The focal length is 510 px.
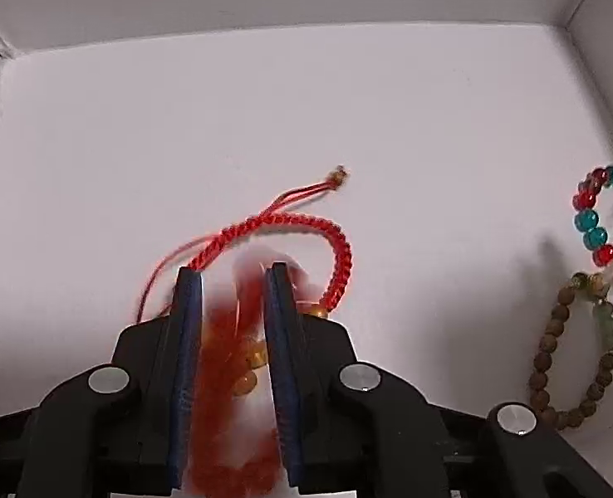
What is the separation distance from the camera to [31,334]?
17.3 centimetres

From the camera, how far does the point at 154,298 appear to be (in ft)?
0.608

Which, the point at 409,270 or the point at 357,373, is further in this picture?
the point at 409,270

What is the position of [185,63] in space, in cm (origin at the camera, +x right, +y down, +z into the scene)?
(-5.5, -8.5, 21.8)

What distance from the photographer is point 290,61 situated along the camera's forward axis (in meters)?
0.228

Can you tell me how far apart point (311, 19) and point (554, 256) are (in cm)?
16.3

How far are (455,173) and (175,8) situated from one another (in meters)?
0.147

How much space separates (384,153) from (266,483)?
143 mm

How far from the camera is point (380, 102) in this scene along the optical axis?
0.229m

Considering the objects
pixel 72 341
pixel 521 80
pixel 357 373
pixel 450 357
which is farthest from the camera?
pixel 521 80

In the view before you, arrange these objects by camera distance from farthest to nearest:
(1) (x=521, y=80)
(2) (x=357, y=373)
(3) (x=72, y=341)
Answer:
(1) (x=521, y=80) → (3) (x=72, y=341) → (2) (x=357, y=373)

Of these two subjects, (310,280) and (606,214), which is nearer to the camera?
(310,280)

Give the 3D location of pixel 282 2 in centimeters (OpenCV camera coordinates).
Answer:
(-0.9, -11.4, 21.8)

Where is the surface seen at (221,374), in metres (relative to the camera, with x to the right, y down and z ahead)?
(-0.028, 0.043, 0.170)

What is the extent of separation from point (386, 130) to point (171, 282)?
114mm

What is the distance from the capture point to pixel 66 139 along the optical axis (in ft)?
0.648

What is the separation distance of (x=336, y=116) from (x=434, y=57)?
69 mm

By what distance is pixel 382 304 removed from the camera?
0.651 ft

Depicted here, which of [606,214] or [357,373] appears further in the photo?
[606,214]

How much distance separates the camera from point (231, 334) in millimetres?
178

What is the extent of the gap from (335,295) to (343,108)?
86mm

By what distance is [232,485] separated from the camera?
16.8cm

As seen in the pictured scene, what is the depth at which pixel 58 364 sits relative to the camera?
0.172 metres
